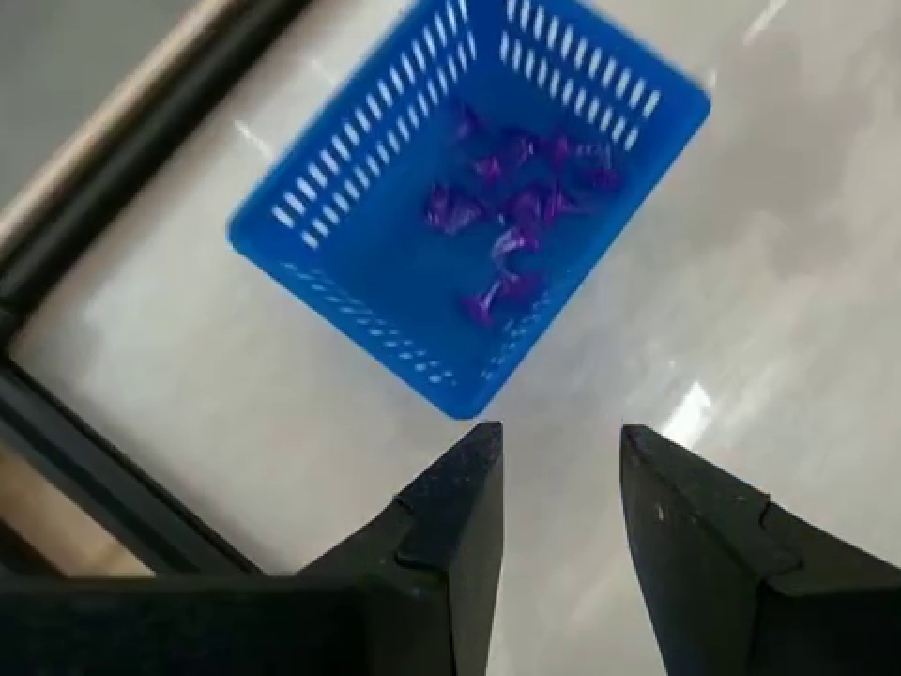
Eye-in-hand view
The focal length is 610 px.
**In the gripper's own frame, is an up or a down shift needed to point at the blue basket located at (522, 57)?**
up

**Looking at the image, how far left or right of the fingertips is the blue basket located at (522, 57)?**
left: 5 mm

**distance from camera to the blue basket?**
about 266 mm

